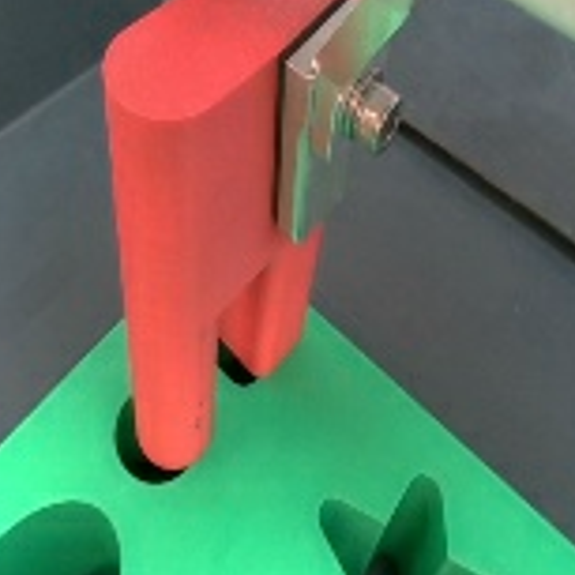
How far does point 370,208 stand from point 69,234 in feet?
0.504

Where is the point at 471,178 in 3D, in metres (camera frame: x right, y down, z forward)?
(0.099, -0.045, 0.329)

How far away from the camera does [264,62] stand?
10.7 cm

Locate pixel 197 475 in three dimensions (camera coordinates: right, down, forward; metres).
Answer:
(-0.027, 0.043, 0.175)

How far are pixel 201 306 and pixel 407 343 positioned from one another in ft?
0.537

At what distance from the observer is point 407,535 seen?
0.205 m

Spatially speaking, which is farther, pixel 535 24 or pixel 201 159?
pixel 535 24

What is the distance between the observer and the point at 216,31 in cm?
11.1

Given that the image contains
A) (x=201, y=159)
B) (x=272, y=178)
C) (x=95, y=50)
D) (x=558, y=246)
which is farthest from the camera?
(x=95, y=50)

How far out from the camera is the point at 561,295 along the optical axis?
30.0 cm

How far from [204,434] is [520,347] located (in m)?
0.172

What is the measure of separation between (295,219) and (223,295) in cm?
2.1

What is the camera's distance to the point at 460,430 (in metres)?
0.255

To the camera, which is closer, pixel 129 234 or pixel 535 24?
pixel 129 234

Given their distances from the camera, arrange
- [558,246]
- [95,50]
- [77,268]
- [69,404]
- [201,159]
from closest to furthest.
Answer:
[201,159], [69,404], [77,268], [558,246], [95,50]

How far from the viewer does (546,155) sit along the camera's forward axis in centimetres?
31.0

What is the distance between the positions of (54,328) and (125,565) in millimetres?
117

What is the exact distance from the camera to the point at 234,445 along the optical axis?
182 millimetres

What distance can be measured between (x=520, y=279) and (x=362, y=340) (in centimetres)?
8.9

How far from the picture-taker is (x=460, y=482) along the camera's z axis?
0.187 m

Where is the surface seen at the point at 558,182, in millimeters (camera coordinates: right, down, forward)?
(135, -40, 308)

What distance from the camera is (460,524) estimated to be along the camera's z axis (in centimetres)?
18.0

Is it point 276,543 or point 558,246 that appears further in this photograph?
point 558,246
